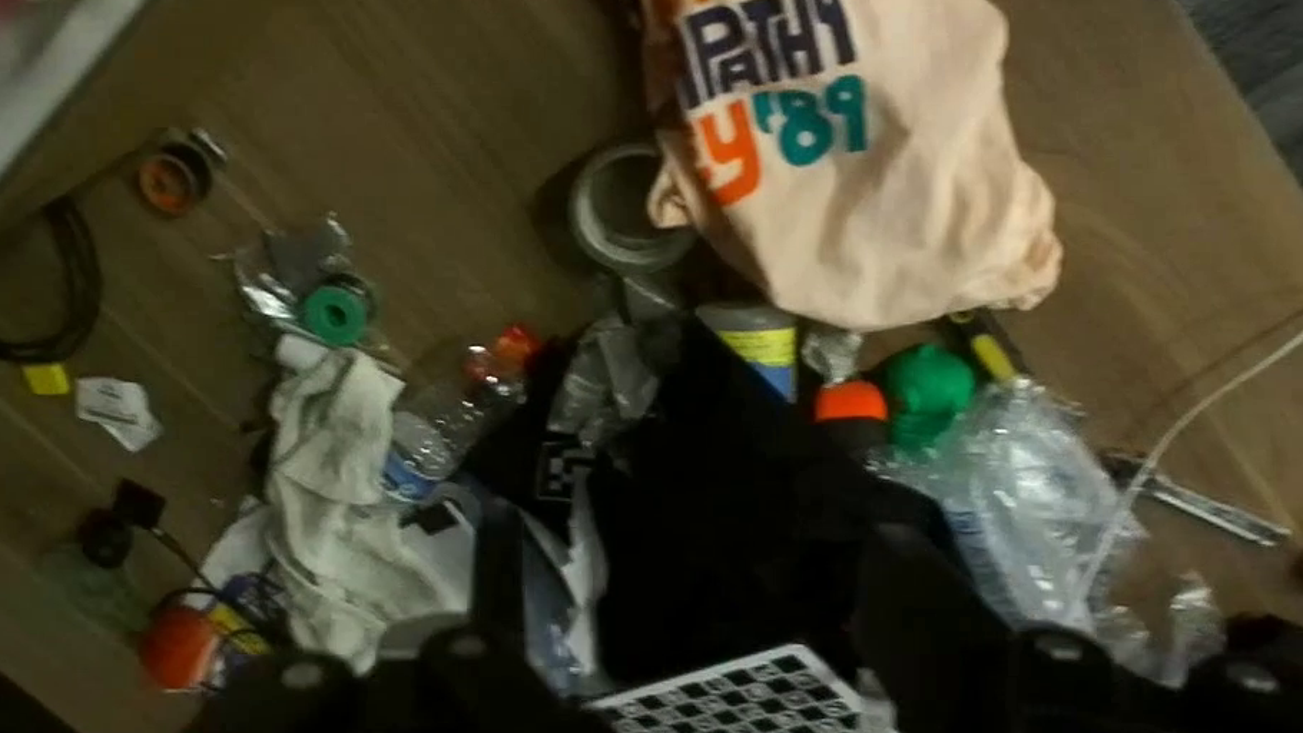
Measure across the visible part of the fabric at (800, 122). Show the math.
Actual size ≈ 20.1 cm
Edge pixels: (658, 130), (1005, 111)
Size in the image = √((1005 - 658)² + (130 - 111)²) = 348 px
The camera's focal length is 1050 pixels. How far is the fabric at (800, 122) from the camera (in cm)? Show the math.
Distance from the camera = focal length × actual size / size in the image = 1050 × 20.1 / 348 = 60.6 cm
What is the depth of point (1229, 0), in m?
1.358
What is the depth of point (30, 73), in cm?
39.6
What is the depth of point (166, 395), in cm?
91.2
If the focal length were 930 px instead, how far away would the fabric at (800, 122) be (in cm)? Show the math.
Distance from the camera = focal length × actual size / size in the image = 930 × 20.1 / 348 = 53.7 cm
